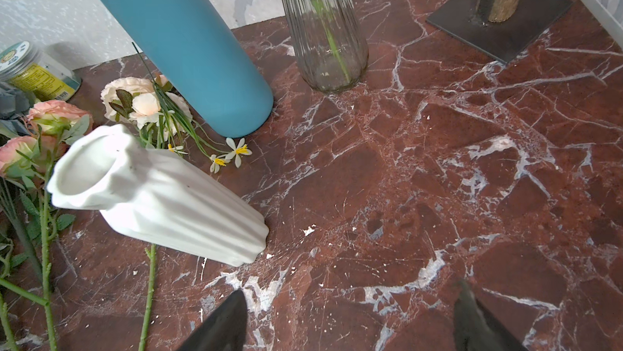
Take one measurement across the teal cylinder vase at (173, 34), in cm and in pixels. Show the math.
Physical span ≈ 8.4 cm
Edge pixels: (146, 57), (212, 5)
Apparent span = √((212 - 146)² + (57 - 5)²) = 84 px
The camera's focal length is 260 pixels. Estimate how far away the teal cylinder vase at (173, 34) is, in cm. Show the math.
Distance = focal length × physical span / apparent span = 260 × 8.4 / 84 = 26.0 cm
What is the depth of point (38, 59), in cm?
47.6
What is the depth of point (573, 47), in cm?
34.3
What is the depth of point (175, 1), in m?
0.24
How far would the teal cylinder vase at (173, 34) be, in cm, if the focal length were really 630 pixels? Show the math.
Distance = focal length × physical span / apparent span = 630 × 8.4 / 84 = 63.0 cm
